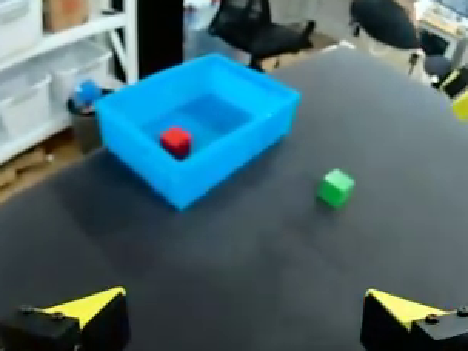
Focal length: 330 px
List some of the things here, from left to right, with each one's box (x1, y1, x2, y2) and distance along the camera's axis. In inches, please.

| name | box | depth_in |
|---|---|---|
| white plastic bin | [52, 40, 111, 106] | 57.1 |
| blue plastic bin | [97, 55, 300, 209] | 20.0 |
| red cube | [160, 126, 191, 160] | 15.6 |
| green cube | [317, 169, 356, 209] | 14.9 |

